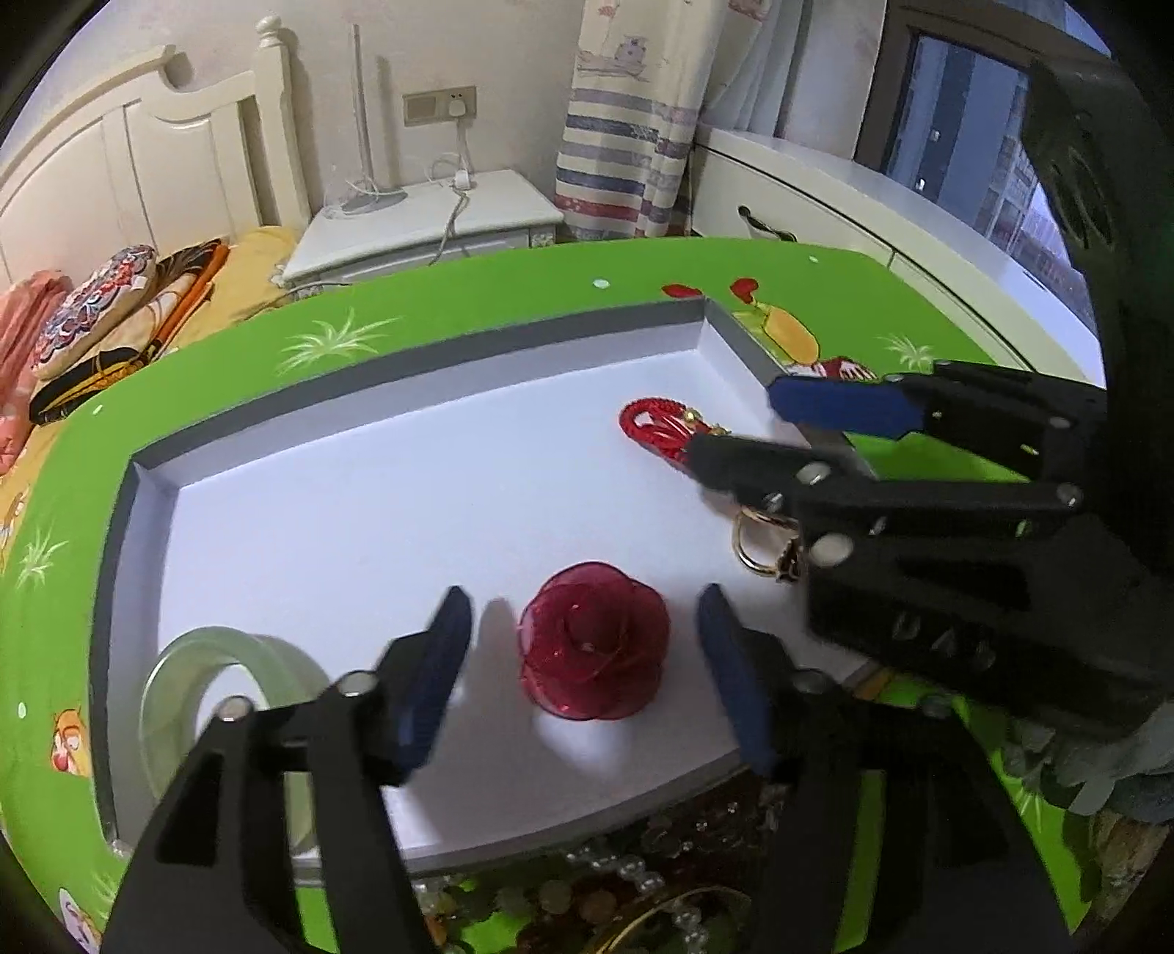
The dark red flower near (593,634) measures 0.04 m across.
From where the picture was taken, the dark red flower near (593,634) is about 0.11 m away.
